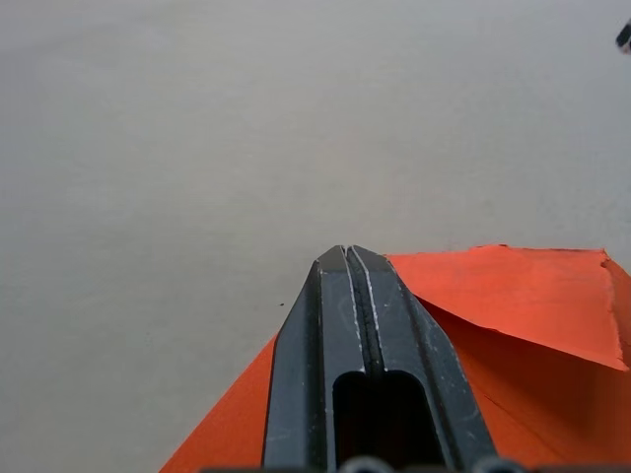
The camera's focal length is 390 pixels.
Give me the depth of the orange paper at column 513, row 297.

about 9.9cm

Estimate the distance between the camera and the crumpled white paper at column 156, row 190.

can't see any crumpled white paper

